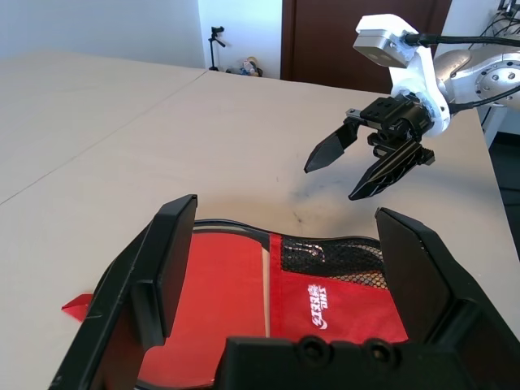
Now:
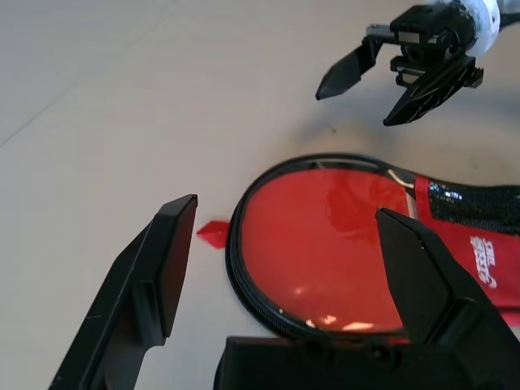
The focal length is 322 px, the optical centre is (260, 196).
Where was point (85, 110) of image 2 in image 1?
[74, 195]
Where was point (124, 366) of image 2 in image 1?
on the gripper
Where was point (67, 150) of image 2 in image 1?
[47, 232]
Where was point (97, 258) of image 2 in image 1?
[48, 348]
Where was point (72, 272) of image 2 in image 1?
[18, 363]
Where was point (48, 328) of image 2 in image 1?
out of view
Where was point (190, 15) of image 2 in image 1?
[187, 113]
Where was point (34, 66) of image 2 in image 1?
[40, 152]
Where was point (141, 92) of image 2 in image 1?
[129, 180]
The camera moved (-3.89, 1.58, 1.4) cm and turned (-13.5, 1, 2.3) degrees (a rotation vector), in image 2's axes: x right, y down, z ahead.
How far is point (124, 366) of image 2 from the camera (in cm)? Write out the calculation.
Match in image 1: it moves with the camera, so can't triangulate
Depth by eye: about 7.3 cm
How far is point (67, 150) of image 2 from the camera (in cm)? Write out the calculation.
Match in image 1: (47, 232)
Lens distortion: small
With the camera's turn undone = (47, 232) rotated by (13.5, -1, -2.3) degrees = (39, 165)
Parallax in x = 39 - 67 = -28 px
Pixels from centre = 39 - 260 = -221 px
Depth = (focal length * move right - pixels from centre * move ahead) / parallax = (322 * (-3.89) - (-221) * 1.4) / (-28) = (-1252.58 - (-309.4)) / (-28) = -943.18 / (-28) = 33.7 cm
